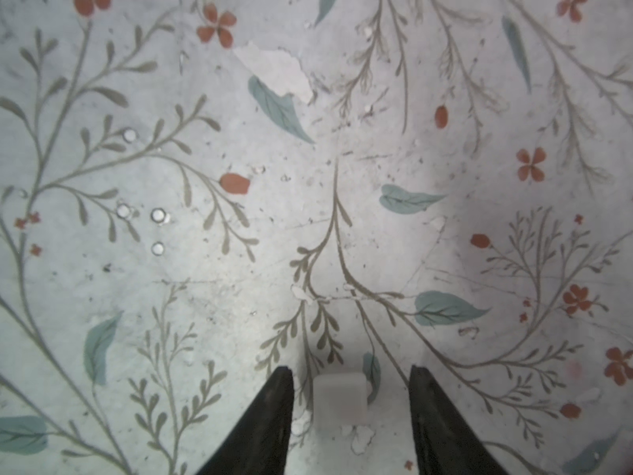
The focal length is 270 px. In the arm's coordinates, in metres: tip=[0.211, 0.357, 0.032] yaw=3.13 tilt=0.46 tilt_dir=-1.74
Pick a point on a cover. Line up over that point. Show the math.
Cover: at (341, 397)
Going straight down, the gripper lands at: (350, 365)
Gap right in the picture ~ -0.003 m
Gap up in the picture ~ -0.013 m
Picture right, in the arm's axes = (cos(yaw), sin(yaw)) = (cos(3.13), sin(3.13)) = (-1.000, 0.012)
Picture up, in the arm's axes = (-sin(yaw), cos(yaw)) = (-0.012, -1.000)
Move = gap right * picture right + gap up * picture up = -0.003 * (-1.000, 0.012) + (-0.013) * (-0.012, -1.000) = (0.003, 0.013) m
Target = tip + move = (0.211, 0.357) + (0.003, 0.013) = (0.214, 0.370) m
Distance to move = sqrt(0.003**2 + 0.013**2) = 0.013 m
Lined up to begin with (within 0.02 m)? 0.013 < 0.02, so yes
